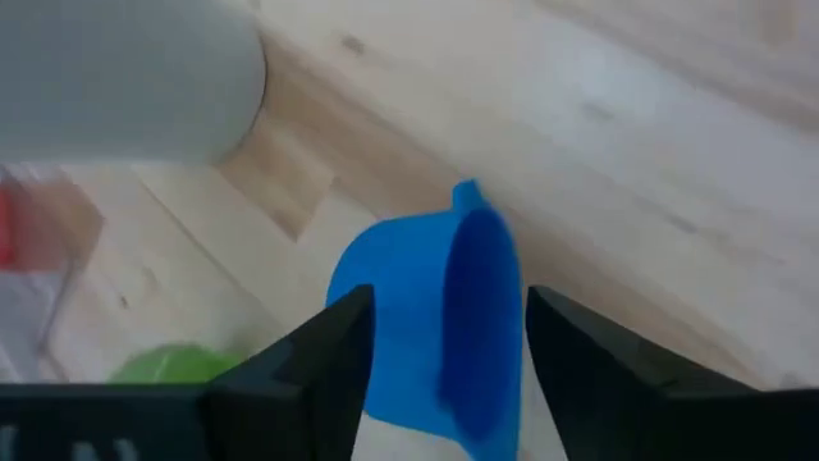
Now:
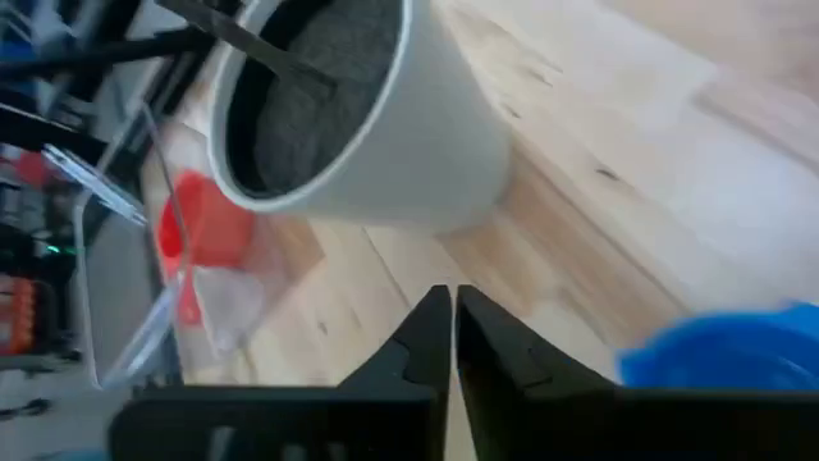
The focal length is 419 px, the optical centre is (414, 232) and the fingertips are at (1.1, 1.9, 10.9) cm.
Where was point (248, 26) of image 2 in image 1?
out of view
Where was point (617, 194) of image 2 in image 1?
[364, 62]
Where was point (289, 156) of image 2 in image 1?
out of view
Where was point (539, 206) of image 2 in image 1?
[298, 97]
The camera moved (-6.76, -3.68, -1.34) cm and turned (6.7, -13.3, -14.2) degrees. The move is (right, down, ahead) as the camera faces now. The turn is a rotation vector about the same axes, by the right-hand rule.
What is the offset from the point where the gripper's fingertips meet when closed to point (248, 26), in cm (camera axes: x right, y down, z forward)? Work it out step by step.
Match in image 1: out of view, so can't triangulate
Depth by eye ≈ 22.3 cm
Right of the camera ≈ -8.9 cm
Down from the camera ≈ -11.1 cm
From the fingertips = (right, down, depth) − fingertips = (-8.9, -11.1, 22.3) − (1.1, 1.9, 10.9) = (-10.0, -13.0, 11.4) cm
Would closing now pinch that exact spot? no
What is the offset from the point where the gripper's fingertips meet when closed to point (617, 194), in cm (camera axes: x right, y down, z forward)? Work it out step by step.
Match in image 1: (364, 62)
Lens distortion: small
Corrected for the turn = (364, 62) rotated by (-6.7, 13.3, 14.2) degrees = (497, 120)
Disparity in x = 497 − 617 = -120 px
Pixels from centre = 497 − 414 = 83 px
Depth = (focal length × move right − pixels from centre × move ahead) ÷ disparity = (419 × (-6.76) − 83 × (-1.34)) ÷ (-120) = (-2832.44 − (-111.22)) ÷ (-120) = -2721.22 ÷ (-120) = 22.7 cm
Right of the camera = (x − centre x) × depth ÷ focal length = (617 − 414) × 22.7 ÷ 419 = 11.0 cm
Down from the camera = (y − centre y) × depth ÷ focal length = (194 − 232) × 22.7 ÷ 419 = -2.1 cm
From the fingertips = (right, down, depth) − fingertips = (11.0, -2.1, 22.7) − (1.1, 1.9, 10.9) = (9.9, -4.0, 11.8) cm
Would closing now pinch that exact spot? no
